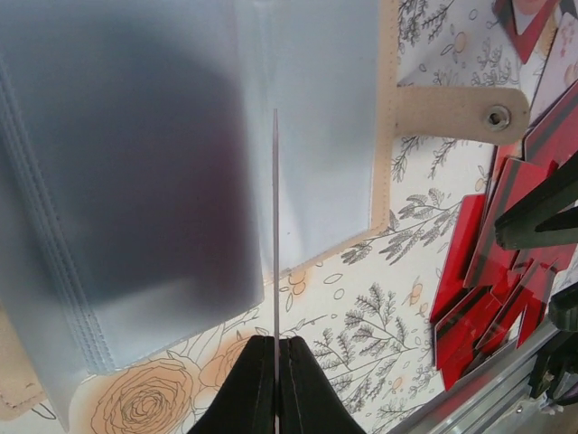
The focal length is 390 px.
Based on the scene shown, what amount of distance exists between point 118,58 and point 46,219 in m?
0.038

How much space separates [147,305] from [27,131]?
5.2 cm

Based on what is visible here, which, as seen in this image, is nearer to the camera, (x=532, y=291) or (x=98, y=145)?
(x=98, y=145)

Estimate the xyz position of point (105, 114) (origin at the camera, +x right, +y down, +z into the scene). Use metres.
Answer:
(-0.039, -0.022, 0.081)

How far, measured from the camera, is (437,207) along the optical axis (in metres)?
0.217

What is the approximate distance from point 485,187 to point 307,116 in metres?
0.158

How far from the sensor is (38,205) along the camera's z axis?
0.266ft

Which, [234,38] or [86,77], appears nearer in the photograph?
[86,77]

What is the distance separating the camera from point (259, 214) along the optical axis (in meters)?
0.127

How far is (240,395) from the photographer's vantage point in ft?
0.207

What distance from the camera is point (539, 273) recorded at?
1.152ft

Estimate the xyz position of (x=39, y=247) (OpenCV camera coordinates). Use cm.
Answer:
(-5.7, 0.7, 8.6)

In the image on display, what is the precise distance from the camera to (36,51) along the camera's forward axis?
0.236ft

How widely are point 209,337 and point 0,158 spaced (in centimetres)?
9.5

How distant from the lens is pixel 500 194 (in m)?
0.248

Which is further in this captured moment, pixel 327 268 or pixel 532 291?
pixel 532 291

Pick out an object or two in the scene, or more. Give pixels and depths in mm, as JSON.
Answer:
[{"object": "red card", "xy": [457, 258], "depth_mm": 251}, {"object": "credit cards", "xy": [491, 263], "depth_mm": 276}, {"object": "card holder", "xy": [112, 181], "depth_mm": 86}, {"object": "snap strap", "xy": [465, 113], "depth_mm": 155}]

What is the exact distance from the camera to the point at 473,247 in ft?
0.850
